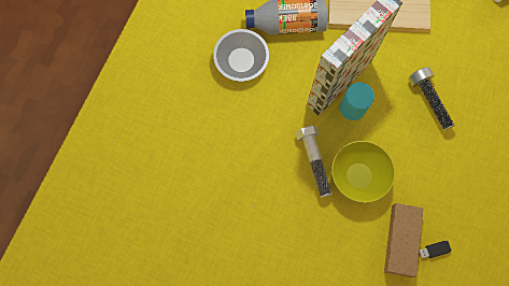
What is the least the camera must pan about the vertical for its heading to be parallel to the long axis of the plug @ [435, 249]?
71 deg
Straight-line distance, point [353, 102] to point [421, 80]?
12.5 cm
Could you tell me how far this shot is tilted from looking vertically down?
14 deg
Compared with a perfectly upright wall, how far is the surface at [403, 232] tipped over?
90 deg
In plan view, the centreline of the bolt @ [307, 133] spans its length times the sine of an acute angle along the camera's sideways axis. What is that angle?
18 deg
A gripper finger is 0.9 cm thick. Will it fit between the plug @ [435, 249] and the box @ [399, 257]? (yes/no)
no
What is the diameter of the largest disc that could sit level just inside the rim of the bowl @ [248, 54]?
7.9 cm
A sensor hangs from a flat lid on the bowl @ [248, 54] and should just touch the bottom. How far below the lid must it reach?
2.3 cm
